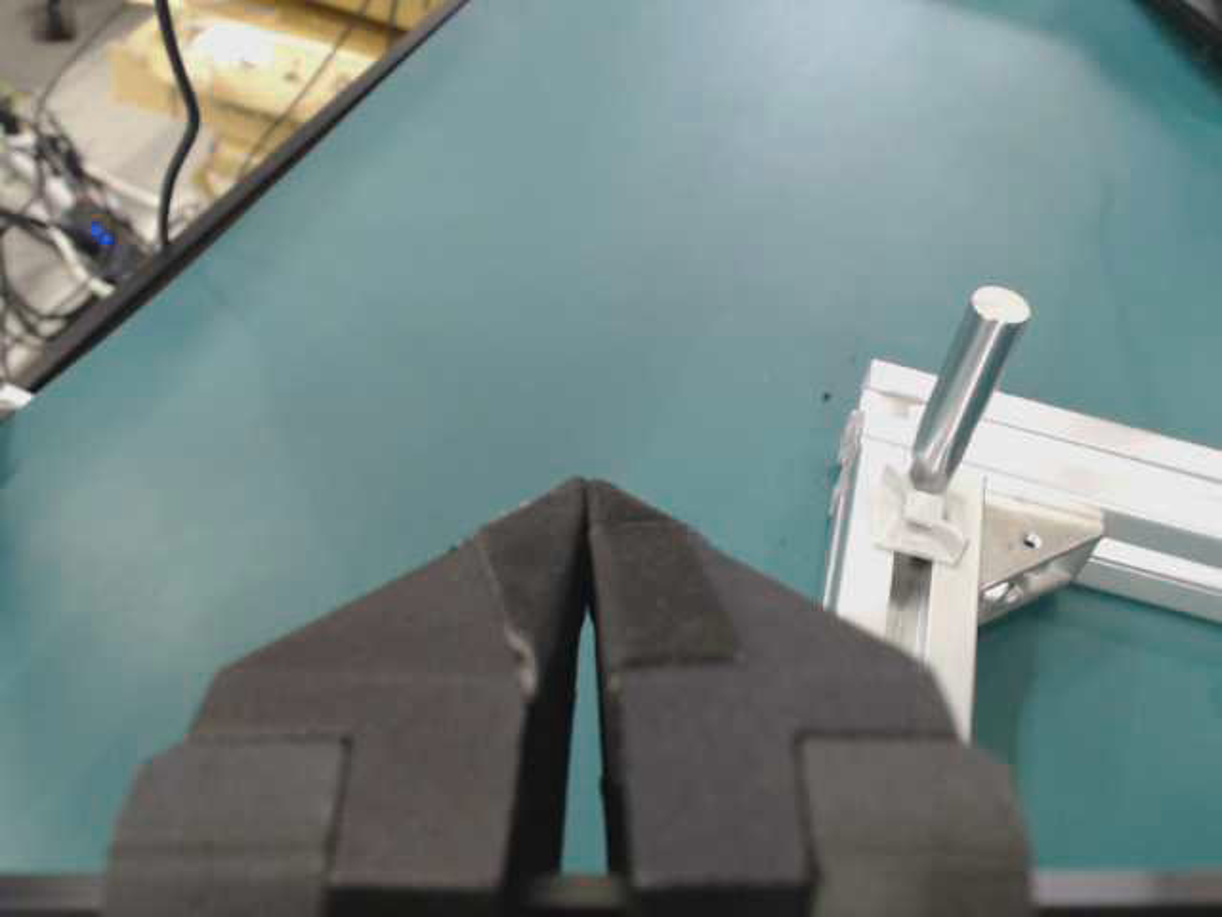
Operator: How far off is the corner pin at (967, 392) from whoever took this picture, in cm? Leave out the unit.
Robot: 25.6
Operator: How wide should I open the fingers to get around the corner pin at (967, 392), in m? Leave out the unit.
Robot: 0.011
